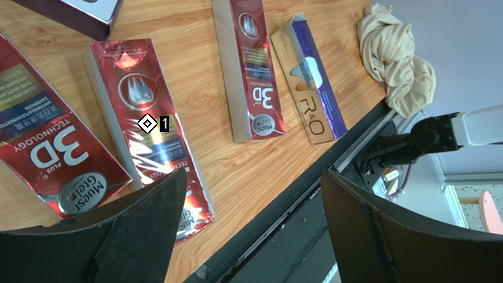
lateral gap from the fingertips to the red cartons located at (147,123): 9.9 centimeters left
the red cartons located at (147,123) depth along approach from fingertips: 8.3 centimeters
